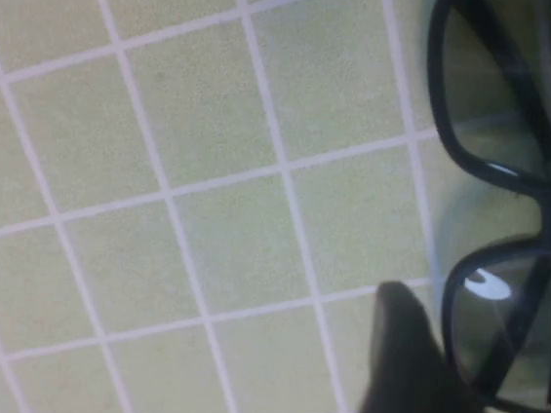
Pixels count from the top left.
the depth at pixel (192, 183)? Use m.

It's about 0.199m away.

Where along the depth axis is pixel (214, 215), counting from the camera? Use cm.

Close to 20.2cm.

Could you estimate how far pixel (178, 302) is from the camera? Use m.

Close to 0.213m.

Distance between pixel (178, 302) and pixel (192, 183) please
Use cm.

Approximately 4.5cm.

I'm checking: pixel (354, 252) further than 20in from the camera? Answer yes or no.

No.

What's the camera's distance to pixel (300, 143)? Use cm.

About 19.2cm.

